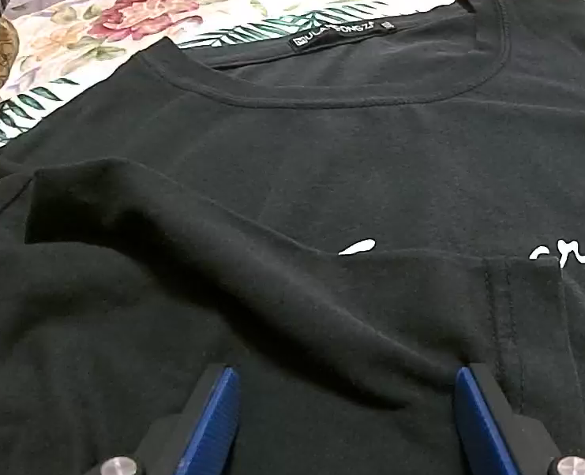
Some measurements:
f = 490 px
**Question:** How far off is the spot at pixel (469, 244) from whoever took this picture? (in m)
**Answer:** Looks like 0.15 metres.

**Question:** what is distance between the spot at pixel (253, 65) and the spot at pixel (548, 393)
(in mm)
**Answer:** Estimated: 196 millimetres.

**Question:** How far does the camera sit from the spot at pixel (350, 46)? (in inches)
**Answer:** Looks like 9 inches.

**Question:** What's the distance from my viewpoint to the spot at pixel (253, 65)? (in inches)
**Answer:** About 9 inches.

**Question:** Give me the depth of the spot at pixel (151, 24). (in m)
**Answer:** Depth: 0.94 metres.

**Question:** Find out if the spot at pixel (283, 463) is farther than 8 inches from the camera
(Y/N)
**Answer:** N

